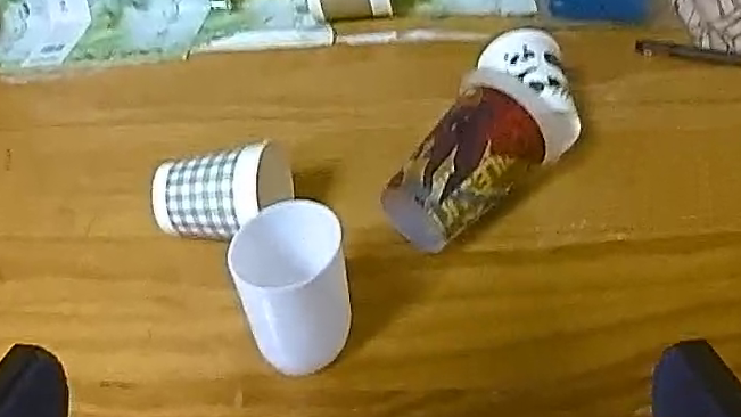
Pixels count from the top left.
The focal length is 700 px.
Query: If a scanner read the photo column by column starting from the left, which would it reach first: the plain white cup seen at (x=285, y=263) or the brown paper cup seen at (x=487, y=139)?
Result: the plain white cup
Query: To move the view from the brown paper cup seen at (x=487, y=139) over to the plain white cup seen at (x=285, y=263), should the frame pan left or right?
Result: left
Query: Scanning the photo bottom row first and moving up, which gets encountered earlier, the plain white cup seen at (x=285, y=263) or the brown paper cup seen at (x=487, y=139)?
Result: the plain white cup
